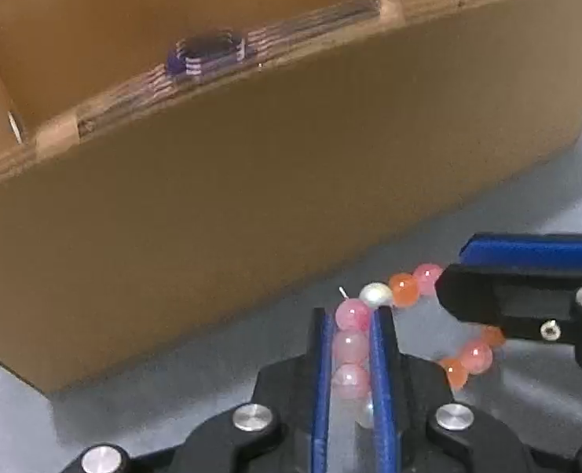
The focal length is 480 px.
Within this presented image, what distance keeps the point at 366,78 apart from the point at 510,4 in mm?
58

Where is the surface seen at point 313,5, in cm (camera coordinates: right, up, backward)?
(1.4, 17.4, -33.6)

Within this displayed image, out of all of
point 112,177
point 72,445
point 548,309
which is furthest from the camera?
point 72,445

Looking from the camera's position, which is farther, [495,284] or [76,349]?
[76,349]

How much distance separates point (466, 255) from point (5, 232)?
0.441 feet

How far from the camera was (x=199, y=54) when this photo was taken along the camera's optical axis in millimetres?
292

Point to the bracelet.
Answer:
[353,357]

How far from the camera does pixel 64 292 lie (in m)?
0.146

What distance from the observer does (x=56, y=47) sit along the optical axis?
27.7 centimetres

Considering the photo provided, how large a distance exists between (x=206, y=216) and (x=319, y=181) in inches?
1.55

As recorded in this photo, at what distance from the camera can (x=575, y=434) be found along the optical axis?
0.473 ft

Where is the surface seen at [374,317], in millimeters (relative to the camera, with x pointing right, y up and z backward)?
(20, -20, -115)

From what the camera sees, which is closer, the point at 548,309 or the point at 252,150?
the point at 548,309

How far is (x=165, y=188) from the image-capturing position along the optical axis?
0.438ft

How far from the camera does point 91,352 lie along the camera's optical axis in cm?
17.5

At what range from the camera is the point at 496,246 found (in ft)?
0.423

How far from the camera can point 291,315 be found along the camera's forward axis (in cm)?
19.3

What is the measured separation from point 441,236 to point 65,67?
0.859 feet
